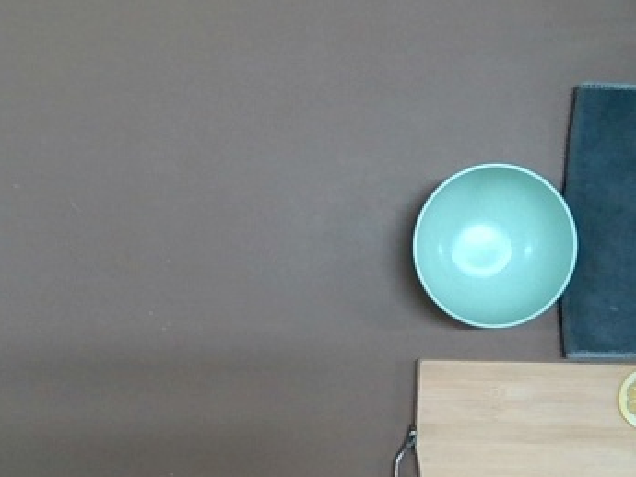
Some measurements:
Prompt: What distance is the surface at (587,35) from the camera at?
[A] 642 mm
[B] 1302 mm
[C] 316 mm
[D] 2642 mm
Response: A

Prompt: Measure how far the surface at (129,325) and the surface at (282,242) are from each other.
[A] 155 mm
[B] 220 mm
Response: A

Prompt: Less than 800 mm between the lens and the surface at (434,107)?
[A] Yes
[B] No
Response: A

Prompt: Checking: how far is the surface at (345,442) from my camera right now?
[A] 321 mm
[B] 625 mm
Response: B

Prompt: Based on this photo, what's the distance between the surface at (85,133) and the surface at (434,107)?
[A] 493 mm
[B] 792 mm
[C] 307 mm
Response: C

Prompt: What's the camera depth reading for the surface at (129,325)?
[A] 309 mm
[B] 1289 mm
[C] 631 mm
Response: C

Prompt: Say the depth of the surface at (85,133).
[A] 396 mm
[B] 638 mm
Response: B

Prompt: If I drew a straight line from the surface at (345,442) to the surface at (50,144), how long would it be?
[A] 611 mm
[B] 139 mm
[C] 373 mm
[D] 228 mm
Response: C

